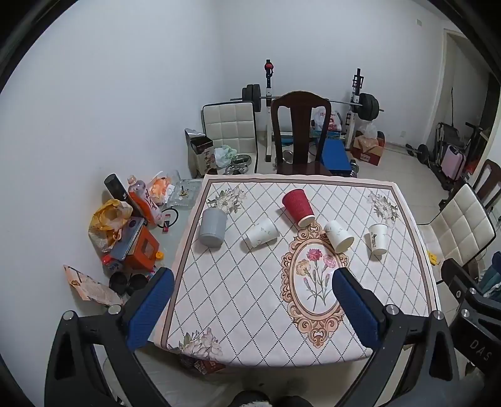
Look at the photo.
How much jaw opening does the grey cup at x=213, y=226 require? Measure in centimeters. 8.1 cm
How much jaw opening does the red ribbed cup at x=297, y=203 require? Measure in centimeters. 7.4 cm
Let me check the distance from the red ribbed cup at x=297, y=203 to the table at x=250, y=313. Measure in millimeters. 361 mm
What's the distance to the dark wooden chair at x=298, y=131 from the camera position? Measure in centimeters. 122.2 cm
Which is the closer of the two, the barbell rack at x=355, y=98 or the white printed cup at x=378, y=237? the white printed cup
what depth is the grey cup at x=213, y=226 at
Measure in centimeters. 56.9 cm
